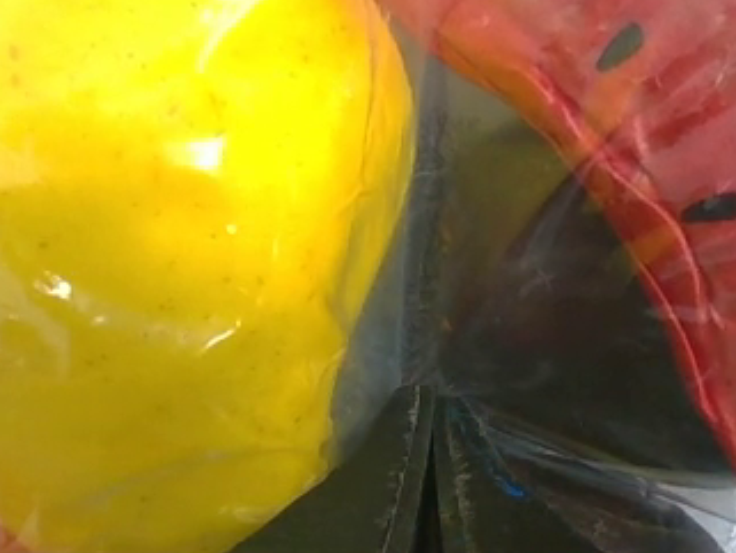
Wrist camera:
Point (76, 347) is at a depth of 10.0 centimeters.
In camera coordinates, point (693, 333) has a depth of 15.8 centimeters.
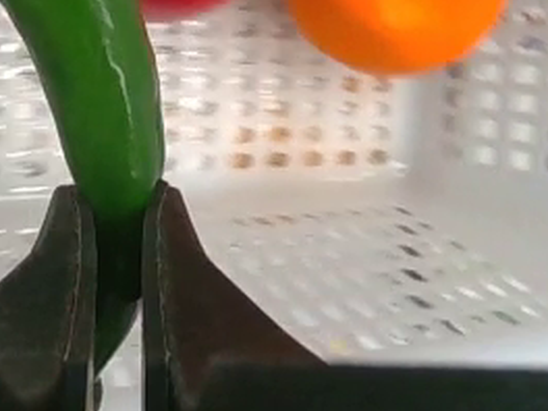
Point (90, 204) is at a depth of 12.7 centimeters.
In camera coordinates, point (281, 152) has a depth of 30.8 centimeters.
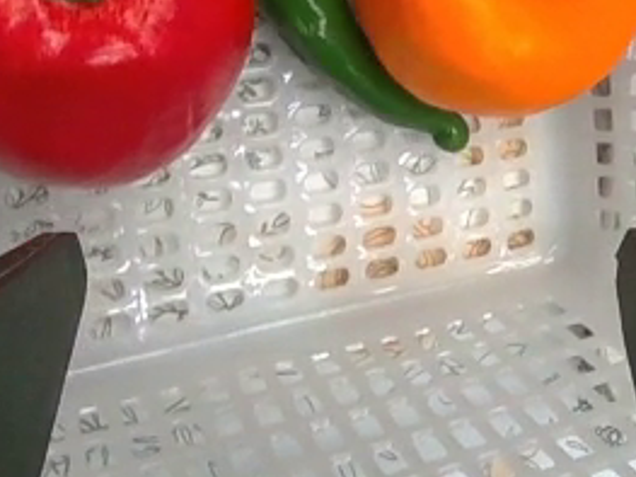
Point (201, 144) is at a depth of 25.7 centimeters.
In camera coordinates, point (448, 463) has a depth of 22.5 centimeters.
